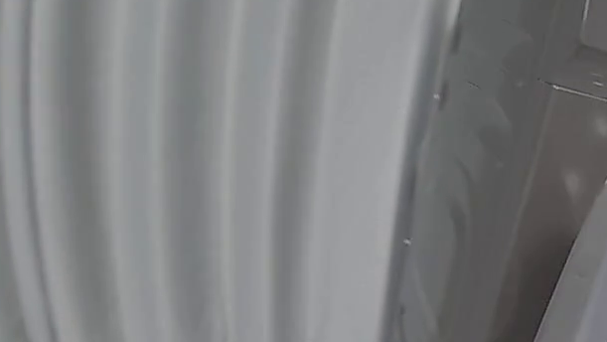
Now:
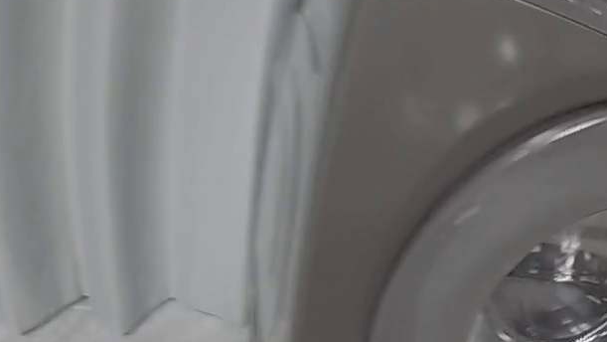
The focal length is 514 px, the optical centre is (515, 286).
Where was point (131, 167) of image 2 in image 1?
[283, 233]
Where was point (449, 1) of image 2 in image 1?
[602, 118]
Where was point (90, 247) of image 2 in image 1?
[242, 302]
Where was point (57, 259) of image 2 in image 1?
[209, 313]
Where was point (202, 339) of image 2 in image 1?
out of view
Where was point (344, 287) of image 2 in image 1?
[519, 324]
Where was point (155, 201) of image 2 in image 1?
[300, 262]
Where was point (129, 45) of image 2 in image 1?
[285, 131]
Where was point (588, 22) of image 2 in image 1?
out of view
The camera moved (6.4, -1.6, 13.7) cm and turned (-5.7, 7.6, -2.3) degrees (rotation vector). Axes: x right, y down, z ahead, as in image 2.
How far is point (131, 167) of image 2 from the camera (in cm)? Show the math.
Match in image 1: (283, 233)
Lens distortion: too large to triangulate
Depth ≈ 67.1 cm
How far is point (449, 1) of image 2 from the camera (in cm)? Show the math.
Match in image 1: (602, 118)
Lens distortion: too large to triangulate
Depth ≈ 28.1 cm
